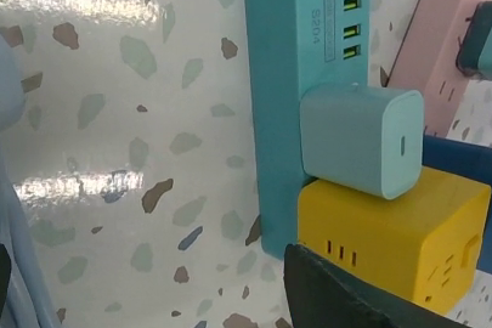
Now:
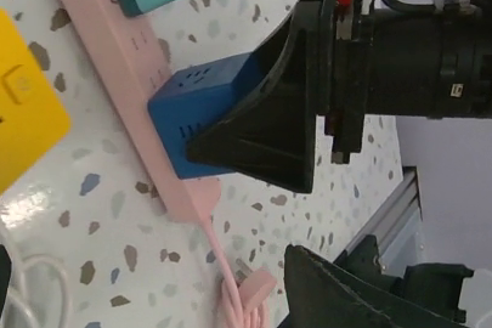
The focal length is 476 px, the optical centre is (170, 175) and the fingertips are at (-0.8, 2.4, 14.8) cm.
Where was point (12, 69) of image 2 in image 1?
[473, 238]
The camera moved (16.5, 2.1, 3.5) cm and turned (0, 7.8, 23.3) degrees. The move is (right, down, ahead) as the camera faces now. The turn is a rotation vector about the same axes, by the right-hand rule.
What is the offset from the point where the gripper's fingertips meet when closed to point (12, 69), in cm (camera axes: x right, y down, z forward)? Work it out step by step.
In image 1: (473, 238)
Lens distortion: small
With the camera's turn undone = (473, 238) rotated by (0, -7.8, -23.3) degrees = (390, 130)
Disparity in x = 390 - 12 = 378 px
Pixels from centre = 390 - 170 = 220 px
Depth = (focal length * move right - pixels from centre * move ahead) / disparity = (476 * 16.5 - 220 * 3.5) / 378 = (7854 - 770) / 378 = 7084 / 378 = 18.7 cm
Right of the camera = (x - centre x) * depth / focal length = (12 - 170) * 18.7 / 476 = -6.2 cm
Down from the camera = (y - centre y) * depth / focal length = (69 - 175) * 18.7 / 476 = -4.2 cm
From the fingertips = (right, down, depth) - fingertips = (-6.2, -4.2, 18.7) - (-0.8, 2.4, 14.8) = (-5.4, -6.6, 3.9) cm
Would closing now pinch that exact spot? no
